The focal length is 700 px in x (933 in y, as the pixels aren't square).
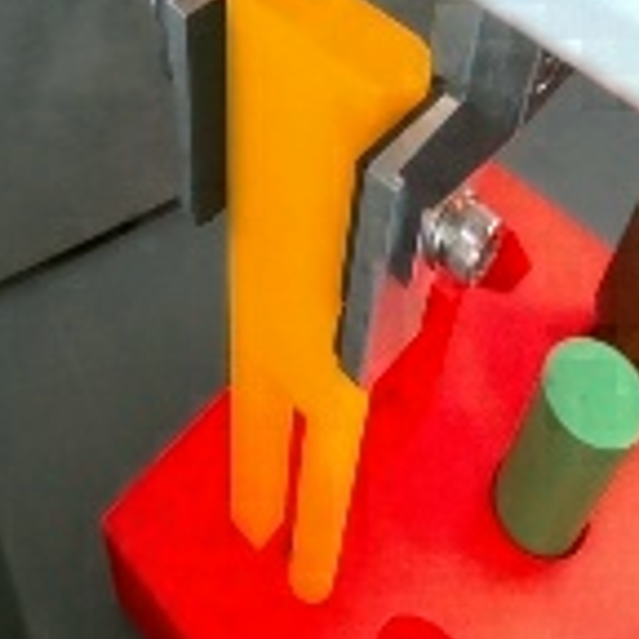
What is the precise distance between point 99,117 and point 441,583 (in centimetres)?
25.0

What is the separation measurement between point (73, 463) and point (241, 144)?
0.19m

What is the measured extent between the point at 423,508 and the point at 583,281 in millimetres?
120

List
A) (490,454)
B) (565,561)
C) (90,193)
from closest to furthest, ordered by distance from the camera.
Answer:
(565,561), (490,454), (90,193)

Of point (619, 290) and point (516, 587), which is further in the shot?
point (619, 290)

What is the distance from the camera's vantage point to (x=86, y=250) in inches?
14.48

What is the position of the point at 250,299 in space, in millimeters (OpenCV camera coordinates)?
(-17, -4, 171)

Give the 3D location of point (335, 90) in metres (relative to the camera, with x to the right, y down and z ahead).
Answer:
(0.002, -0.030, 0.125)

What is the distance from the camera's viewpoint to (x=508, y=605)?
9.30 inches

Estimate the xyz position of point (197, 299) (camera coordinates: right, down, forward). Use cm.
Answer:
(-6.3, -0.8, 35.8)

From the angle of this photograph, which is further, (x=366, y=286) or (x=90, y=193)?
(x=90, y=193)

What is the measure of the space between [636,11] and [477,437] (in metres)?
0.21

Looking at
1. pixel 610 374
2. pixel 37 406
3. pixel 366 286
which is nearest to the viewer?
pixel 366 286

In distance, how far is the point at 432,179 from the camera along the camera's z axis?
0.366 feet

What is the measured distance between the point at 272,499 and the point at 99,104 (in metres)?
0.22

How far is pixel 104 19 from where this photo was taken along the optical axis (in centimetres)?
36.2

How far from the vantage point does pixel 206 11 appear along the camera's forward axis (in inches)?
5.21

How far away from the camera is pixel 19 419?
309mm

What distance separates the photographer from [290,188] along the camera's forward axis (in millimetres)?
145

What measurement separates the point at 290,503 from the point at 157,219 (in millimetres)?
184

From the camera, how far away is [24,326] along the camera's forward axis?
33.7 cm

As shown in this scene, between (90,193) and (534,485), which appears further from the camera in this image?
(90,193)

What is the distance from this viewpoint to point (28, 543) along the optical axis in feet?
0.91
